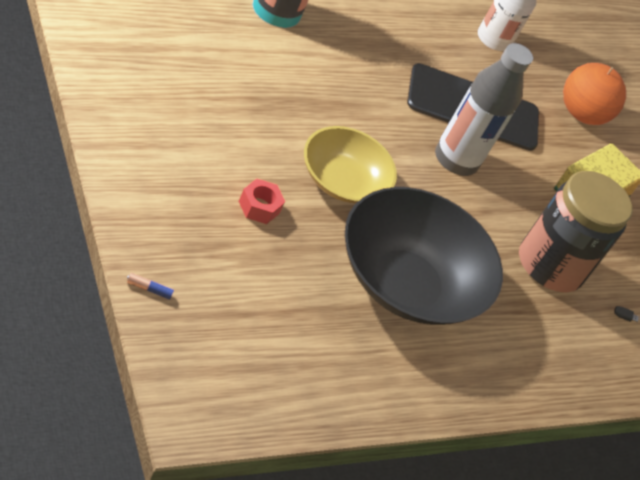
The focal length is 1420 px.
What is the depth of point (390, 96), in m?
1.623
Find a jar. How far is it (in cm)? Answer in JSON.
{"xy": [575, 231], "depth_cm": 144.2}
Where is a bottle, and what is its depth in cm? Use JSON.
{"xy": [484, 112], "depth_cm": 150.7}
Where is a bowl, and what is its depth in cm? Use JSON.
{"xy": [422, 256], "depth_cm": 147.7}
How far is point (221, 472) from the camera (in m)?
1.263
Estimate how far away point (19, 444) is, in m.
1.919
